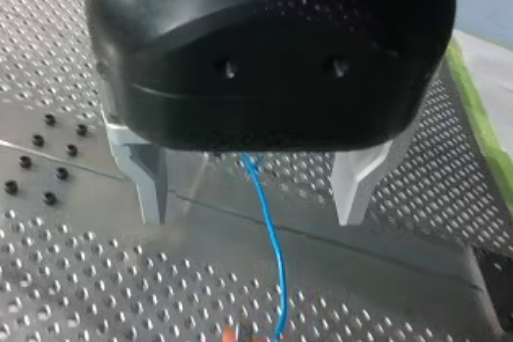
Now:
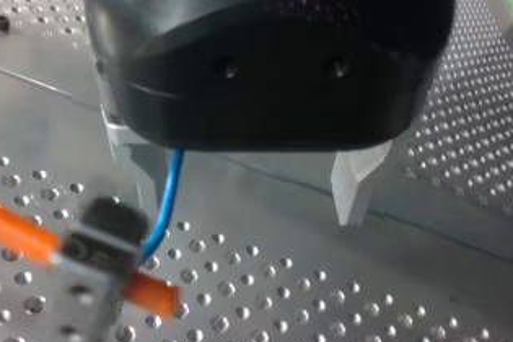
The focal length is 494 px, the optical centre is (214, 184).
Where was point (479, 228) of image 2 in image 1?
[423, 254]
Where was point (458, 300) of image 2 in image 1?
[411, 312]
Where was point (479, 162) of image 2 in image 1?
[422, 199]
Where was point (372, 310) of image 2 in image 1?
[355, 323]
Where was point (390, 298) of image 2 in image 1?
[366, 314]
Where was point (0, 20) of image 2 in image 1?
[75, 130]
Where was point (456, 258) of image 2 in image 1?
[408, 279]
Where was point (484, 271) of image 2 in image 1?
[427, 286]
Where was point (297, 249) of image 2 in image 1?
[303, 285]
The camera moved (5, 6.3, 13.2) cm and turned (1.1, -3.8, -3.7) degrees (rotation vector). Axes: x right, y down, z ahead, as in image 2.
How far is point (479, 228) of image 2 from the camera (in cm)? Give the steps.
Match in image 1: (423, 254)
Lens distortion: small
With the camera's turn undone = (423, 254) rotated by (-1.1, 3.8, 3.7) degrees = (458, 281)
Disparity in y = 281 - 228 = 53 px
Pixels from centre = 281 - 184 = 97 px
Depth = (focal length · move down - pixels from centre · move ahead) / disparity = (494 · 6.3 - 97 · 13.2) / 53 = (3112.2 - 1280.4) / 53 = 1831.8 / 53 = 34.6 cm
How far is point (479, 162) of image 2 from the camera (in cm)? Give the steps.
Match in image 1: (422, 199)
Lens distortion: small
With the camera's turn undone = (422, 199) rotated by (-1.1, 3.8, 3.7) degrees = (460, 224)
Disparity in y = 224 - 162 = 62 px
Pixels from centre = 224 - 184 = 40 px
Depth = (focal length · move down - pixels from centre · move ahead) / disparity = (494 · 6.3 - 40 · 13.2) / 62 = (3112.2 - 528) / 62 = 2584.2 / 62 = 41.7 cm
